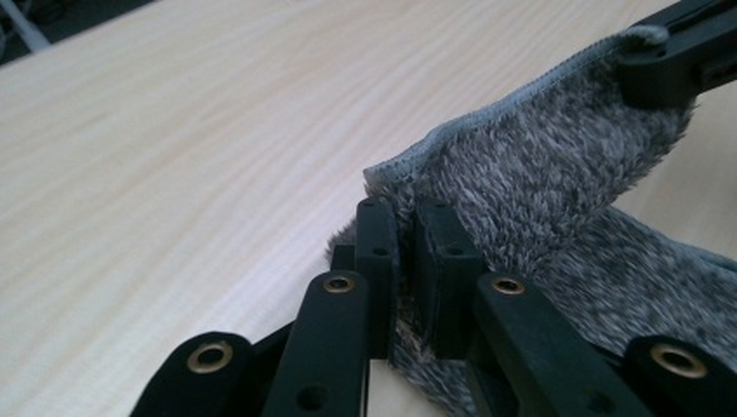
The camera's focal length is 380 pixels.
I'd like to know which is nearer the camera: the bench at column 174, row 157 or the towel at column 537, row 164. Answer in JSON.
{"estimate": "towel"}
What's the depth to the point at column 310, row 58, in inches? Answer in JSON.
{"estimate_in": 11.2}
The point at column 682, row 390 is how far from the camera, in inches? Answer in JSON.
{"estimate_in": 2.0}
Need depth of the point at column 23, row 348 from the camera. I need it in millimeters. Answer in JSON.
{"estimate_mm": 164}
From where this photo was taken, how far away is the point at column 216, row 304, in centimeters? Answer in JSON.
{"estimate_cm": 17.4}
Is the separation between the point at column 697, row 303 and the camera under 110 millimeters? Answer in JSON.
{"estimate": false}
